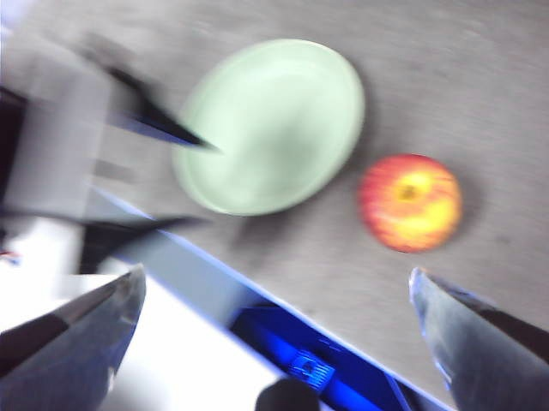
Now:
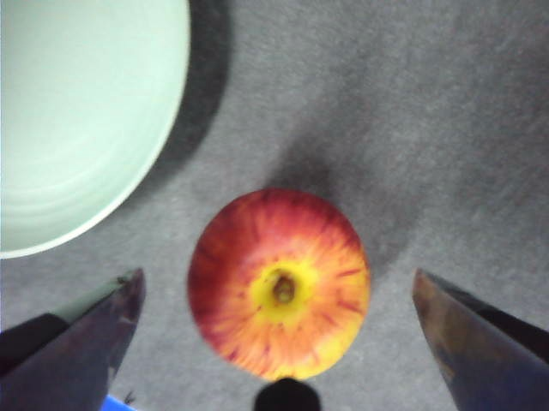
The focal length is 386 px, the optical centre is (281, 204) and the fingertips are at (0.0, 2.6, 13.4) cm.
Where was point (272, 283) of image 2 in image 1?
[402, 190]
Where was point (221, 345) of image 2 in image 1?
[375, 212]
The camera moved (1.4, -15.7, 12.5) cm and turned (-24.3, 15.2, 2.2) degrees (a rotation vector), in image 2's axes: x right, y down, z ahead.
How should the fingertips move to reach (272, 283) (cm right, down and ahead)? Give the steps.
In image 1: (402, 190)
Lens distortion: small
Corrected for the turn = (402, 190) rotated by (24.3, -15.2, -2.2) degrees = (298, 14)
Shift in y = 14 - 283 = -269 px
Pixels from centre = 14 - 204 = -190 px
Depth = (focal length × move down - pixels from centre × move ahead) / shift = (386 × (-15.7) - (-190) × 12.5) / (-269) = (-6060.2 - (-2375)) / (-269) = -3685.2 / (-269) = 13.7 cm
Right of the camera = (x - centre x) × depth / focal length = (272 - 281) × 13.7 / 386 = -0.3 cm
Down from the camera = (y - centre y) × depth / focal length = (283 - 204) × 13.7 / 386 = 2.8 cm
Offset = (right, down, depth) - fingertips = (-0.3, 2.8, 13.7) - (0.0, 2.6, 13.4) = (-0.3, 0.2, 0.3) cm
Would closing now pinch that exact spot? yes
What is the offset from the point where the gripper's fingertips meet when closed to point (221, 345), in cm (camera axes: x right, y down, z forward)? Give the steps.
In image 1: (375, 212)
Lens distortion: small
Corrected for the turn = (375, 212) rotated by (24.3, -15.2, -2.2) degrees = (270, 39)
Shift in y = 39 - 345 = -306 px
Pixels from centre = 39 - 204 = -165 px
Depth = (focal length × move down - pixels from centre × move ahead) / shift = (386 × (-15.7) - (-165) × 12.5) / (-306) = (-6060.2 - (-2062.5)) / (-306) = -3997.7 / (-306) = 13.1 cm
Right of the camera = (x - centre x) × depth / focal length = (221 - 281) × 13.1 / 386 = -2.0 cm
Down from the camera = (y - centre y) × depth / focal length = (345 - 204) × 13.1 / 386 = 4.8 cm
Offset = (right, down, depth) - fingertips = (-2.0, 4.8, 13.1) - (0.0, 2.6, 13.4) = (-2.0, 2.2, -0.3) cm
Would closing now pinch that exact spot? no
